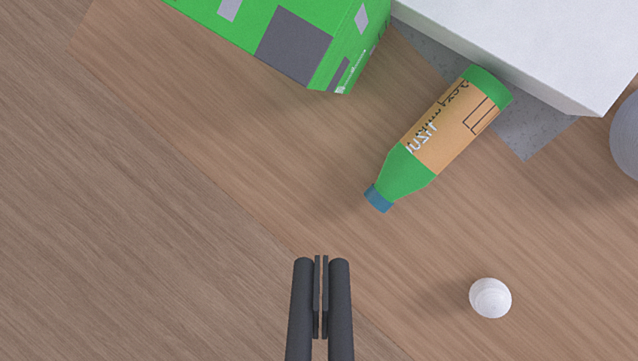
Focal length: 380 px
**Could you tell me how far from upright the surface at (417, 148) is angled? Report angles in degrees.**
About 67 degrees

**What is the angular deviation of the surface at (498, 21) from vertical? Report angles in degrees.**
About 90 degrees

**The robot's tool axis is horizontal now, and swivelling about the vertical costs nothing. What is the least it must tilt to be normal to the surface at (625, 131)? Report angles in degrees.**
About 0 degrees

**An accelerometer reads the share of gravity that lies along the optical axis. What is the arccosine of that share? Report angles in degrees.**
About 16 degrees

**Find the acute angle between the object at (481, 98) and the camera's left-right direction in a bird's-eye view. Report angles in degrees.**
About 49 degrees

